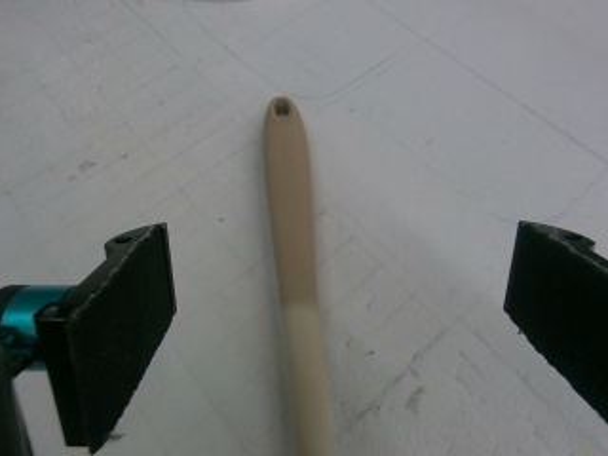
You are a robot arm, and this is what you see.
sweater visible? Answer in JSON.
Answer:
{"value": false}
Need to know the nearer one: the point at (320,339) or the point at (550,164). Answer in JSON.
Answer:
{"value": "point at (320,339)"}
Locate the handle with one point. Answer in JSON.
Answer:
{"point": [299, 249]}
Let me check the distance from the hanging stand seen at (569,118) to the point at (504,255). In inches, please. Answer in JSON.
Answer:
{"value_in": null}
